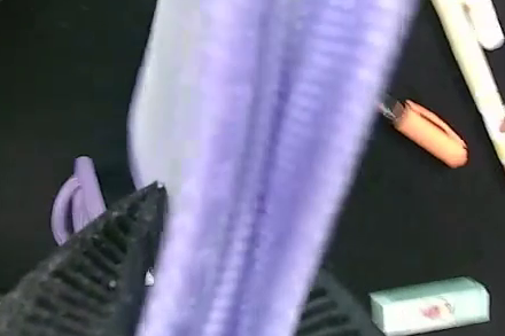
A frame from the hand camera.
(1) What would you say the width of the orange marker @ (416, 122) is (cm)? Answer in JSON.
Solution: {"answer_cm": 1.8}
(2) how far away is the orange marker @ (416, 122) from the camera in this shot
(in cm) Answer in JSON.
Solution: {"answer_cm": 27.0}
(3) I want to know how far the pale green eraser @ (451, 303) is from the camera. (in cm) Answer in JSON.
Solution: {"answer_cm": 27.9}
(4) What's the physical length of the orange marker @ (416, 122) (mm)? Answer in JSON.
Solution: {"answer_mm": 56}
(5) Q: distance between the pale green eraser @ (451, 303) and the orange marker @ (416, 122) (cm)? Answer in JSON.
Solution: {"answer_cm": 10.0}
